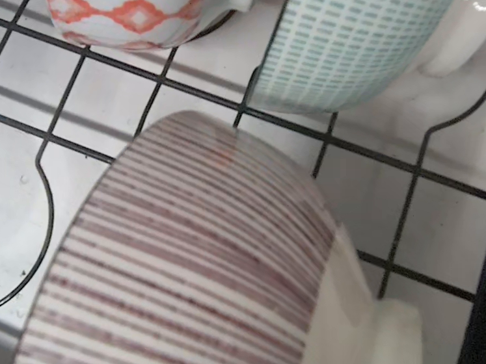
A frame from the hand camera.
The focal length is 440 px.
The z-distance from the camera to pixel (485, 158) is 176 millimeters.
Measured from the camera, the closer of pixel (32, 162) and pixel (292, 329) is pixel (292, 329).
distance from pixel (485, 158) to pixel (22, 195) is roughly 181 millimeters
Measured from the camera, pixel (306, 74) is 125 millimeters away.
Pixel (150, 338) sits 66 millimeters from the camera.
